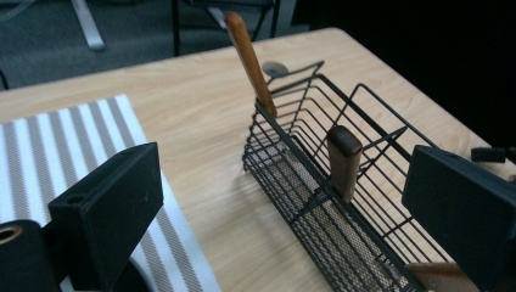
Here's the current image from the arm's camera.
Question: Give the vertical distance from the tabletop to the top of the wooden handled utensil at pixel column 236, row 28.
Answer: 0.192 meters.

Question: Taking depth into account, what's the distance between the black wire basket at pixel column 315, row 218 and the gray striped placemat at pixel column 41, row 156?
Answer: 0.303 meters.

